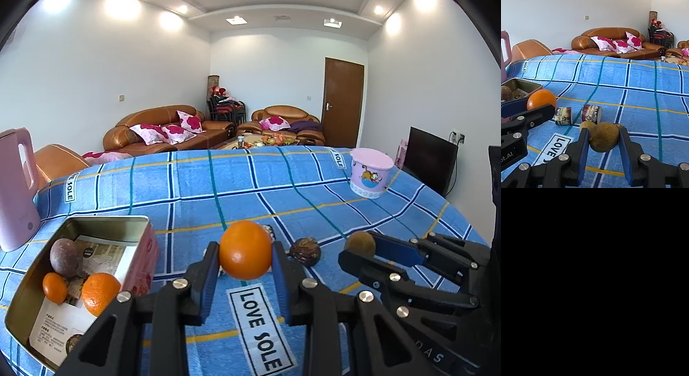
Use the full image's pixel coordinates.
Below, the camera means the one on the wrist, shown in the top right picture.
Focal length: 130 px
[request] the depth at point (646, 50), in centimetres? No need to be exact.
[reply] 274 centimetres.
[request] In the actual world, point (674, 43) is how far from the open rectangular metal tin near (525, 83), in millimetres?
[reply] 4291 millimetres.
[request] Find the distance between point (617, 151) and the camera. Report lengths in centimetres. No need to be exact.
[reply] 18 centimetres.
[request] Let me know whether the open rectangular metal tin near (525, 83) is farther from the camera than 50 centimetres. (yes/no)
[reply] No.
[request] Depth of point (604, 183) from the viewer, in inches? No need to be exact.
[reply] 5 inches.
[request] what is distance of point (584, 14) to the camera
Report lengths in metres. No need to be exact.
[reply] 2.43 metres.
